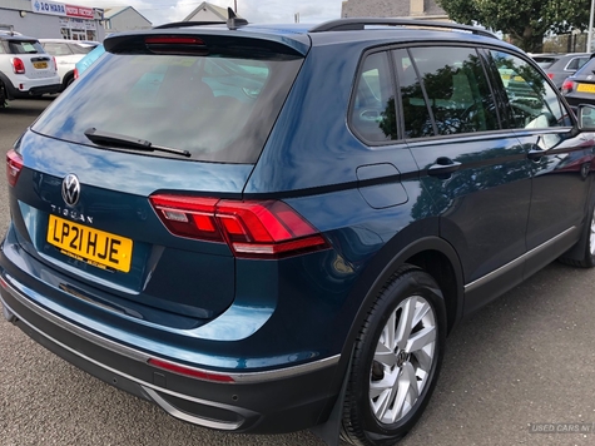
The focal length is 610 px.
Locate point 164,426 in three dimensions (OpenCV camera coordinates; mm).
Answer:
(-580, 890, 2701)

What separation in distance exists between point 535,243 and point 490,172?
819 mm

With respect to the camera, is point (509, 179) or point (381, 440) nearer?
point (381, 440)

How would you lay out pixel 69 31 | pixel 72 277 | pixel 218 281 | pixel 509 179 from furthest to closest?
pixel 69 31
pixel 509 179
pixel 72 277
pixel 218 281

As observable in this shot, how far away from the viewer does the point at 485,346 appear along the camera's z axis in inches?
135

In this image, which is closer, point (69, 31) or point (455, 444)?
point (455, 444)

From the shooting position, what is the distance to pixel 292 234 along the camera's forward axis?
6.45 ft

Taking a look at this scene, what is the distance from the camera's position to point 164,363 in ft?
6.66

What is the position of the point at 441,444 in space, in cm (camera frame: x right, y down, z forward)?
(61, 94, 259)

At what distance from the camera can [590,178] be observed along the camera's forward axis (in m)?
4.15

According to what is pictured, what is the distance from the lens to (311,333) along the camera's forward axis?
2.06 meters

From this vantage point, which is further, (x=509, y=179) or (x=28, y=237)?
(x=509, y=179)

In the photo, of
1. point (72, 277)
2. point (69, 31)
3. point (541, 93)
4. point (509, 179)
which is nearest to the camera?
point (72, 277)

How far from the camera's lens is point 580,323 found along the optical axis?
3.68 meters

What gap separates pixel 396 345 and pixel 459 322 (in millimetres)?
586

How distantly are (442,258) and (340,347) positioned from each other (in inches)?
30.5

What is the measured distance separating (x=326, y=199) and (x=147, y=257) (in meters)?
0.65

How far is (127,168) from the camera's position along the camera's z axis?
2147 mm

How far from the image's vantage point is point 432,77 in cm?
279

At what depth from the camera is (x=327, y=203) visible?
207 cm

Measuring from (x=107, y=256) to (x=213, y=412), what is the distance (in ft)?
2.25

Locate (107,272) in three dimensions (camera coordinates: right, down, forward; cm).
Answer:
(-70, 18, 225)

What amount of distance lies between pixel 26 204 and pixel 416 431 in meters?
1.93
